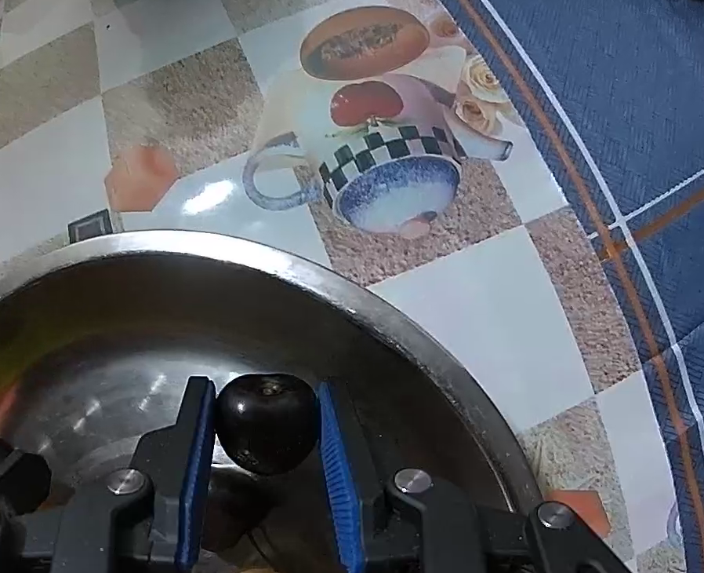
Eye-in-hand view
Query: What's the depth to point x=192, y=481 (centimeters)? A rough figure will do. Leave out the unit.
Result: 8
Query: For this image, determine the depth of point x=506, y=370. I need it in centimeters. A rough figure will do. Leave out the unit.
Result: 15
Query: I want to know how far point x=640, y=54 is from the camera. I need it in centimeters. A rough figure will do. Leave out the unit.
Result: 17
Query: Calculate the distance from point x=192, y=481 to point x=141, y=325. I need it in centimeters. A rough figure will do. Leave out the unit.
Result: 8
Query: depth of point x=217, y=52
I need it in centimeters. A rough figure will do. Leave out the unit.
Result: 18
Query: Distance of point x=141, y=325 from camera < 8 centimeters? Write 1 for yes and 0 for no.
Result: 0
